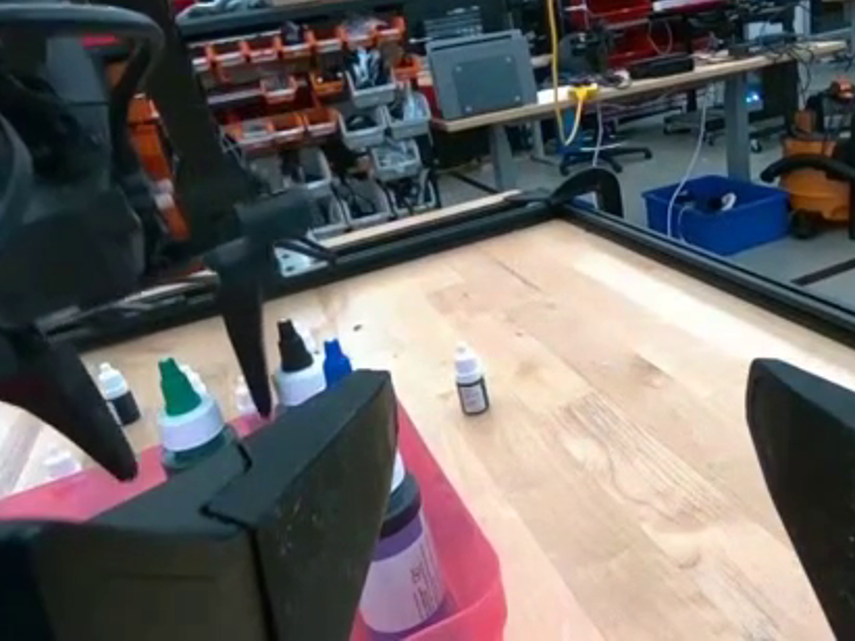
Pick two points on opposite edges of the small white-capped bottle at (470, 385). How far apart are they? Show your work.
Real size: about 4.7 cm
Endpoints: (462, 343), (476, 412)
Size in pixels = sqrt((476 - 462)^2 + (412 - 343)^2) = 70 px
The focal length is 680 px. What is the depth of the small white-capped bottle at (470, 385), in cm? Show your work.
Distance from the camera = focal length * real size / size in pixels = 680 * 4.7 / 70 = 45.7 cm
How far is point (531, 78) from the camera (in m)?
2.29
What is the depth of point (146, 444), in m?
0.47
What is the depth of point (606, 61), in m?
2.81
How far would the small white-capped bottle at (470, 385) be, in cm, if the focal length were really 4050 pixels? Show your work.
Distance from the camera = focal length * real size / size in pixels = 4050 * 4.7 / 70 = 271.9 cm
